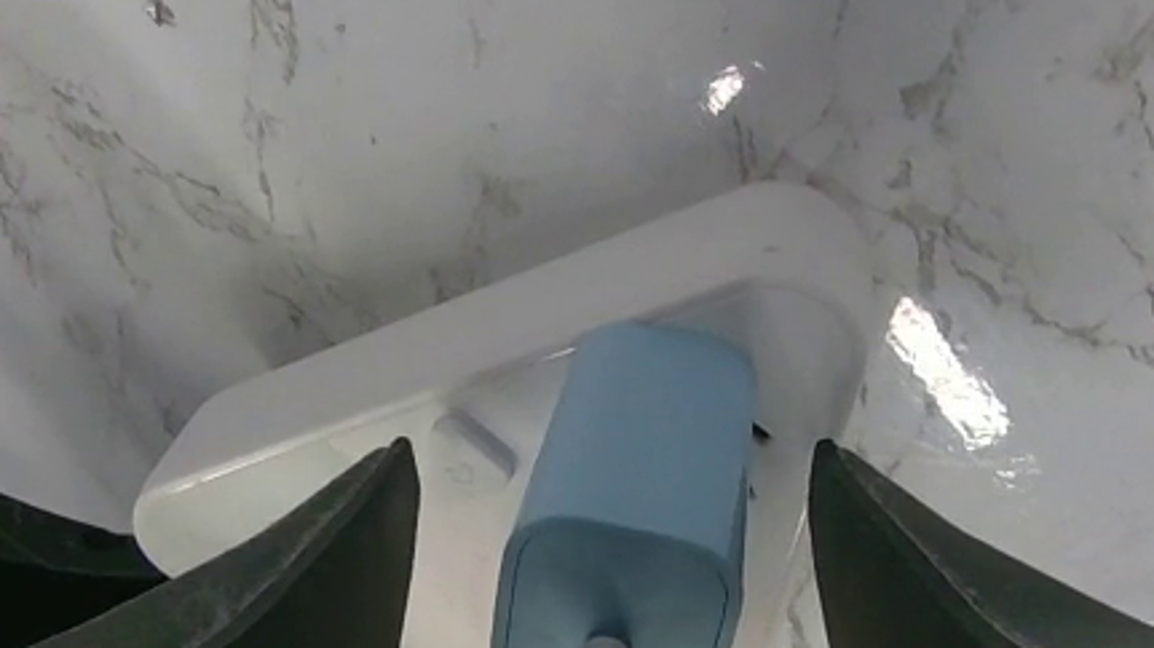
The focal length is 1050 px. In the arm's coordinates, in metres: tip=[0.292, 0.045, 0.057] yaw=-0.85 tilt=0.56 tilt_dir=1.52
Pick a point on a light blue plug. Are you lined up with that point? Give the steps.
Light blue plug: at (625, 539)
Where the gripper would land: (611, 472)
Error right in the picture: about 0.012 m
Error up in the picture: about 0.011 m, after correcting for the viewing angle (in raw pixels, the point is below the landing spot)
Picture right, in the arm's axes = (cos(yaw), sin(yaw)) = (cos(-0.85), sin(-0.85)) = (0.660, -0.751)
Picture up, in the arm's axes = (-sin(yaw), cos(yaw)) = (0.751, 0.660)
Move = error right * picture right + error up * picture up = 0.012 * (0.660, -0.751) + 0.011 * (0.751, 0.660) = (0.016, -0.002) m
Target = tip + move = (0.292, 0.045) + (0.016, -0.002) = (0.308, 0.043) m
Length of the move = sqrt(0.016^2 + (-0.002)^2) = 0.016 m
Lined up (within 0.02 m)? 0.016 < 0.02, so yes
